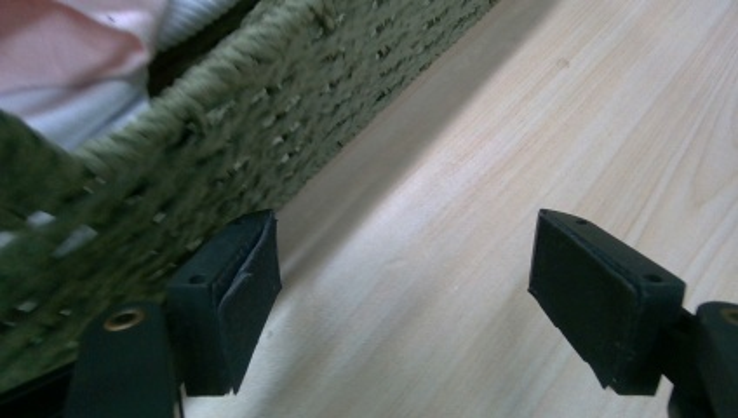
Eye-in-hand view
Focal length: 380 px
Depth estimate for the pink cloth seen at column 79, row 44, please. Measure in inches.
4.3 inches
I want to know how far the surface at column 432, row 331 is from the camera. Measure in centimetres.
13.9 centimetres
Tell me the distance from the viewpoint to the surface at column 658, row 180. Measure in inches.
6.6 inches
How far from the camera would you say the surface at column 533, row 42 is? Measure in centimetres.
19.0 centimetres
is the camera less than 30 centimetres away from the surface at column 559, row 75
yes
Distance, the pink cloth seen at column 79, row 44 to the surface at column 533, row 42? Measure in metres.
0.189 metres
